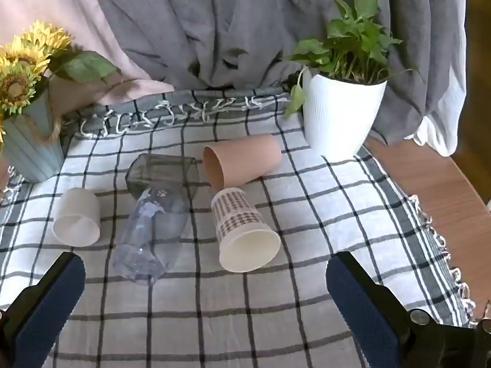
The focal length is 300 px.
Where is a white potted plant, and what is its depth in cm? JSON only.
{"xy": [340, 85], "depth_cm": 37.0}
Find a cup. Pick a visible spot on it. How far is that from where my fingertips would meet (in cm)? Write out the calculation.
Where the fingertips would meet: pixel (207, 250), depth: about 12.9 cm
Cup: pixel (249, 243), depth: about 31.9 cm
Ahead = object depth - fingertip depth = 31.9 - 12.9 = 19.0 cm
Right of the fingertips: about 4.9 cm
Down from the fingertips: about 4.6 cm
Straight-line distance = sqrt(ahead^2 + right^2 + down^2) = sqrt(19.0^2 + 4.9^2 + 4.6^2) = 20.2 cm
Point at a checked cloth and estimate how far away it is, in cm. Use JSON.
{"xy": [207, 364], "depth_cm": 26.3}
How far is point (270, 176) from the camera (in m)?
0.461
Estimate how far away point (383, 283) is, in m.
0.301
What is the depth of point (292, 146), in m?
0.508
